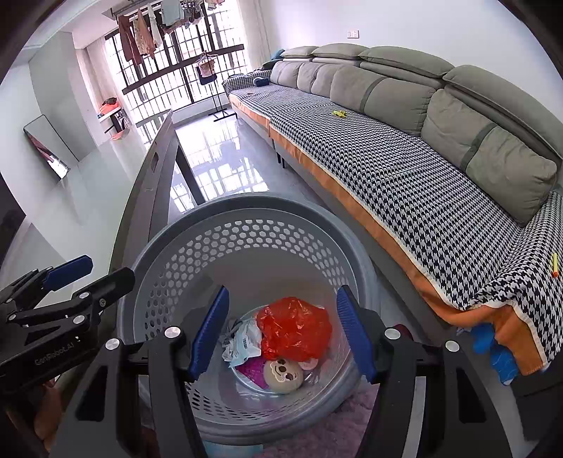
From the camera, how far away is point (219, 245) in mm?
301

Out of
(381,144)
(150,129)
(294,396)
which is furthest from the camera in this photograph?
(381,144)

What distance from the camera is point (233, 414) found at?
0.15 metres

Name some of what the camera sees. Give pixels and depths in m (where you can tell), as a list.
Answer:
- crumpled white wrapper [242,344]: 0.343 m
- sofa [404,168]: 0.691 m
- grey perforated basket [246,211]: 0.271 m
- red plastic bag [294,333]: 0.270 m
- yellow-and-orange stick [555,269]

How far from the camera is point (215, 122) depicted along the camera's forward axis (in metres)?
2.76

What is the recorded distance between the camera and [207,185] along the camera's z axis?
64.50 inches

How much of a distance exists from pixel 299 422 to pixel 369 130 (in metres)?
1.16

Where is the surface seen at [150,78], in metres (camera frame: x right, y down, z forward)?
(-2.250, -2.759, 2.359)

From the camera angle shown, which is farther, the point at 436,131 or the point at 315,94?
the point at 315,94

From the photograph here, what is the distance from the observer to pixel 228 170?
5.682 feet

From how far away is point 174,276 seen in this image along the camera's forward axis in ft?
0.88

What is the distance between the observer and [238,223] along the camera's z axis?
281mm

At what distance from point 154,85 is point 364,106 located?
11.771ft

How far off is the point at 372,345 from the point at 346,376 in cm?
7.7

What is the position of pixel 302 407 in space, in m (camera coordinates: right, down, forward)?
(0.014, 0.117, 0.119)

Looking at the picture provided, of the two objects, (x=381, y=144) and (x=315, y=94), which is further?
(x=315, y=94)

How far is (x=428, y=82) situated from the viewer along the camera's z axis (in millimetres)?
742

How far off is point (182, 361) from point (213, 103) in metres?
4.00
